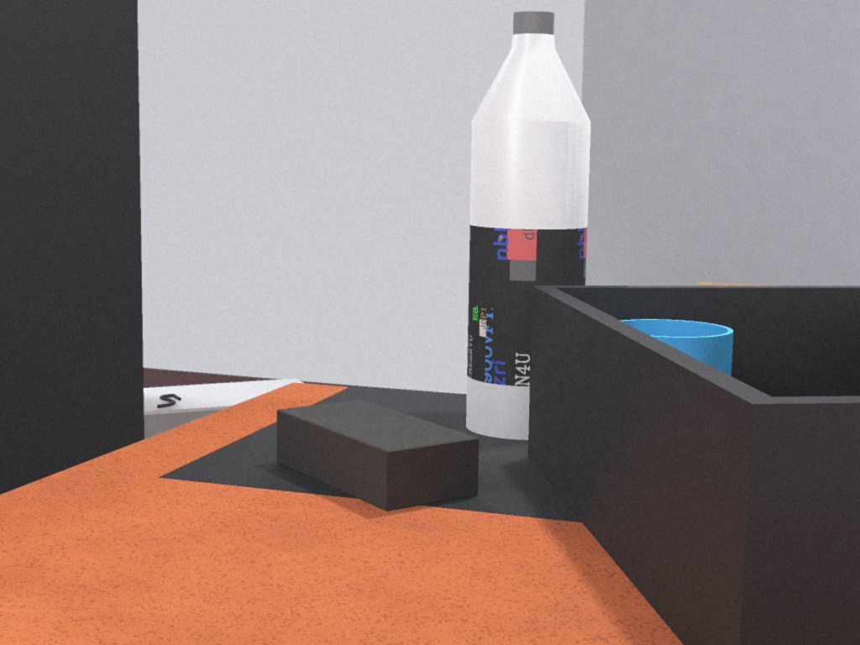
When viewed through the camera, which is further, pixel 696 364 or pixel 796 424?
pixel 696 364

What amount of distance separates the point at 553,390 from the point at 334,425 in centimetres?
14.0

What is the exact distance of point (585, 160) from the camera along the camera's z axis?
933 millimetres

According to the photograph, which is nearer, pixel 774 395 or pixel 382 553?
pixel 382 553

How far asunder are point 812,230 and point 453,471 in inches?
156.56

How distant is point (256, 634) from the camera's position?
0.560 meters

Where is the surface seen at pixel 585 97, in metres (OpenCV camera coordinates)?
(0.716, -1.036, 5.849)

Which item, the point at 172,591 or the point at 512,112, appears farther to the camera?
the point at 512,112

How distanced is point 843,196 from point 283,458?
3843 mm

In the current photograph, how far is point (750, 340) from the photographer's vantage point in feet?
2.887

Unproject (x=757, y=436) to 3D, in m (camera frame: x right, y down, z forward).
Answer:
(0.123, 0.043, 0.478)

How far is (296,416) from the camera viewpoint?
2.736 ft

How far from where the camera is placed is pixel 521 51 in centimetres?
92.7

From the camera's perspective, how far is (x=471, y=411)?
962 millimetres

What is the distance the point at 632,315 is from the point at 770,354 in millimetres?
103

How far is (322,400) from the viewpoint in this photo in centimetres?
107.1

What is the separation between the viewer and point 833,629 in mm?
493
